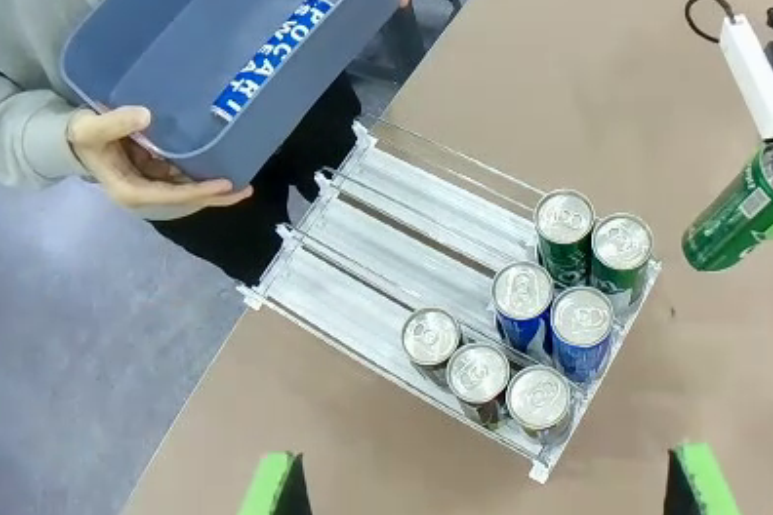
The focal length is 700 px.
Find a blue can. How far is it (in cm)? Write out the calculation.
Location: (584, 309)
Edges: (553, 335), (610, 335)
Size in pixels = 610 - 553 = 57 px
Physical size ~ 4.6 cm
Depth = focal length * physical size / size in pixels = 700 * 4.6 / 57 = 56.5 cm
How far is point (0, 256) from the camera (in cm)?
192.2
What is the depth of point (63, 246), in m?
1.903
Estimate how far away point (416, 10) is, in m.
2.125
